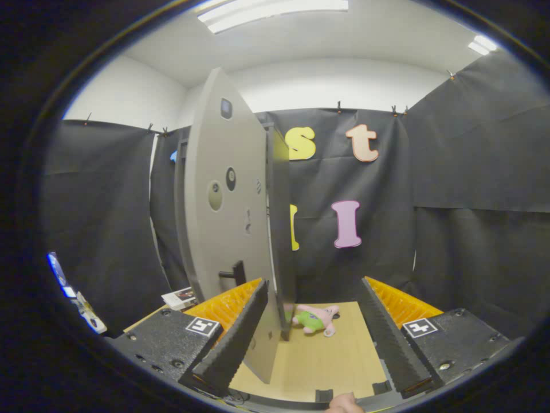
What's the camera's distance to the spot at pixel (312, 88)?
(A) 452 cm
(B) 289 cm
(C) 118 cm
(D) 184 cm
(C)
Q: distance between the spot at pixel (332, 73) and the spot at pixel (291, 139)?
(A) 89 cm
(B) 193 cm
(A)
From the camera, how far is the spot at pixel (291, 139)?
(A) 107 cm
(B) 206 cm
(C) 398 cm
(A)
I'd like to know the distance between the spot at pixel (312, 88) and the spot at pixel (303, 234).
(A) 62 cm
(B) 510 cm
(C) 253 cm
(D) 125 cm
(D)
